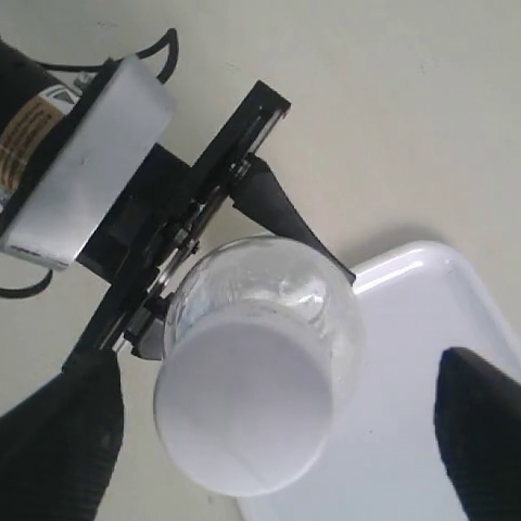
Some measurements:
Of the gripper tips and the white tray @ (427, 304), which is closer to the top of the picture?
the white tray @ (427, 304)
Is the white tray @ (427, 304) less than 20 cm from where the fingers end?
nope
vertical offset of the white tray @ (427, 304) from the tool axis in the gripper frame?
8.7 cm down
